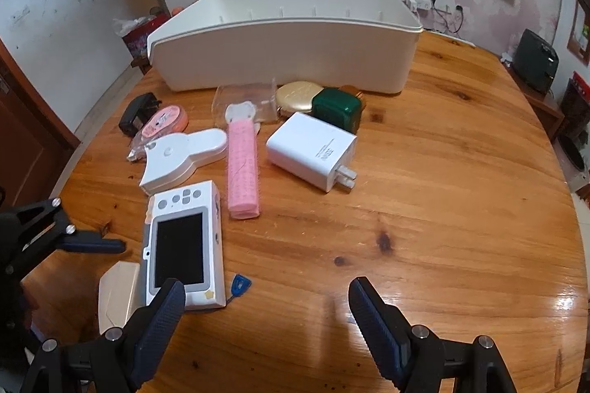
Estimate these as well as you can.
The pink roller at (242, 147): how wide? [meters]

0.022 meters.

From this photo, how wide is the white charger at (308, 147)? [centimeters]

6.0 centimeters.

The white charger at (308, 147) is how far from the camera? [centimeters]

17.0 centimeters.

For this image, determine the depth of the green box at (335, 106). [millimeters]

175 millimeters.

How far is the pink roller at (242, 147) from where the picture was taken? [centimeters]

18.6 centimeters.

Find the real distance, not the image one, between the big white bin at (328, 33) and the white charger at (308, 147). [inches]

4.5 inches.

